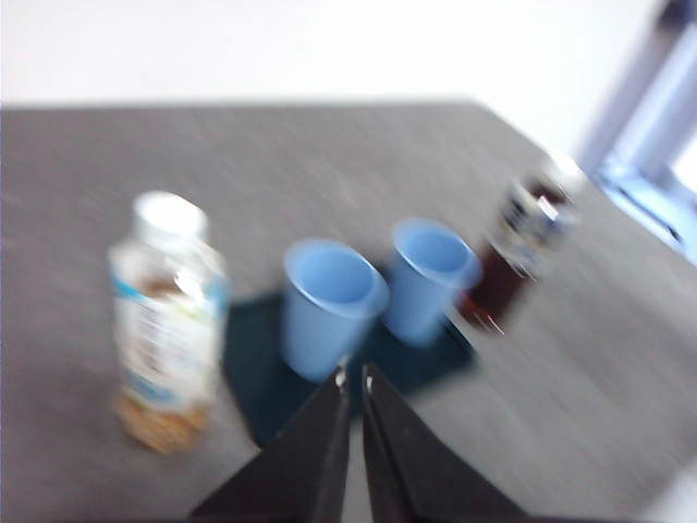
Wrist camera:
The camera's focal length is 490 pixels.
How far is point (162, 404) from me, looking through this camera? In millimetres, please. Number only. 359
Is point (383, 46) in excess of 540 millimeters from the lens? Yes
So is point (578, 233) further from the camera than 600 millimeters, would you say? Yes
For point (433, 86) and point (363, 362), which is farther from the camera? point (433, 86)
Estimate the distance between the camera and point (536, 226). In millimetres, please. Number only. 496
Looking at this photo, what's the depth of point (106, 338)? In millimetres, please. Number only. 454
